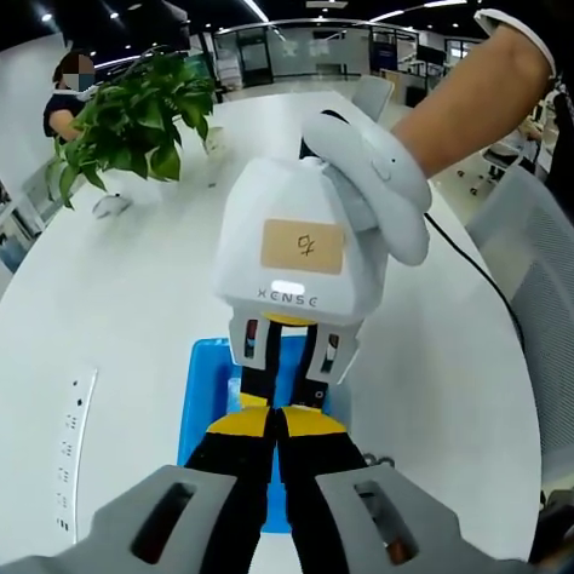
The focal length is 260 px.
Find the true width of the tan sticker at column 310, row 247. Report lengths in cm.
1.6 centimetres
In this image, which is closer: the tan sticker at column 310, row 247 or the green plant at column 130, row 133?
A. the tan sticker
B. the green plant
A.
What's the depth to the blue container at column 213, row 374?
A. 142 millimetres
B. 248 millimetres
B.
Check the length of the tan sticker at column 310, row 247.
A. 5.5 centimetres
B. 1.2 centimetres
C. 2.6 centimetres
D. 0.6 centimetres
C.
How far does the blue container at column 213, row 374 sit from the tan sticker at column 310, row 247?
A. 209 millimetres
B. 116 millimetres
A.
